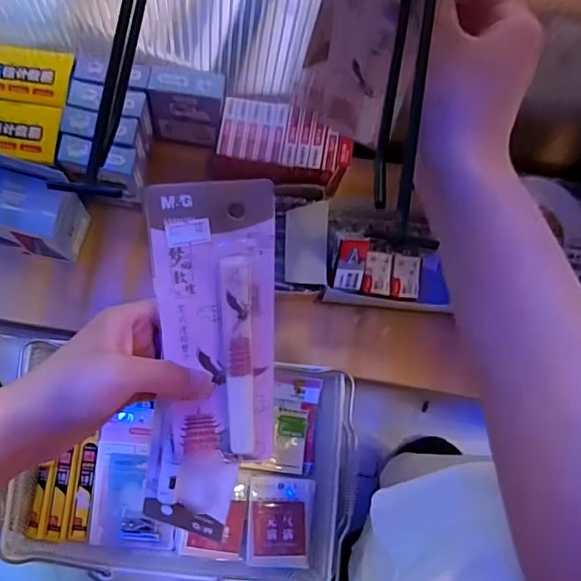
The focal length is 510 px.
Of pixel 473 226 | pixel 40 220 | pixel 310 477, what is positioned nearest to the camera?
pixel 473 226

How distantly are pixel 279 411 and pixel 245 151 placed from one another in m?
0.31

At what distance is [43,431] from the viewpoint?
0.23 meters

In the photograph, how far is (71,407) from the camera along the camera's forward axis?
0.23m

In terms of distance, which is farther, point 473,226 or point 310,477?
point 310,477

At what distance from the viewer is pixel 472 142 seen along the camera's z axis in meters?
0.27

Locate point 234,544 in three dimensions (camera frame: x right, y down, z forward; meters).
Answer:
(-0.062, 0.284, 0.539)

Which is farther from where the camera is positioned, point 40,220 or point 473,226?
point 40,220

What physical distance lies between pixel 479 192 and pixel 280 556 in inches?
17.44

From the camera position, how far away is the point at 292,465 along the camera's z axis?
0.59 meters

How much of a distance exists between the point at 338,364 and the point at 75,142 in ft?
1.28

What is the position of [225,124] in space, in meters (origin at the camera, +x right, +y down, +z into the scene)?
(-0.080, -0.189, 0.618)

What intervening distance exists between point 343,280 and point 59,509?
1.381ft

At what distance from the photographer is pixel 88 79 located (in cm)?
56.1

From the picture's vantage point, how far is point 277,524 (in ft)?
1.79

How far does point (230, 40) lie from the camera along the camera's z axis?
676mm

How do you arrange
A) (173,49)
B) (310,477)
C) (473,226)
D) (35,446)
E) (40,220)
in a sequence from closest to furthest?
1. (35,446)
2. (473,226)
3. (40,220)
4. (310,477)
5. (173,49)

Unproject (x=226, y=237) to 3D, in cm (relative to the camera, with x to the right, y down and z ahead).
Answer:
(-3.2, -2.5, 25.5)

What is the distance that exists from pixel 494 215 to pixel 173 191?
0.15 m

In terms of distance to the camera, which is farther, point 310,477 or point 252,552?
point 310,477

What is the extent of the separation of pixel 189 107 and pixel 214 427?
421mm

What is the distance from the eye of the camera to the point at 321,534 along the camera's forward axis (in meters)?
0.56

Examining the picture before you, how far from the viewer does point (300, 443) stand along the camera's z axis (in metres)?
0.59
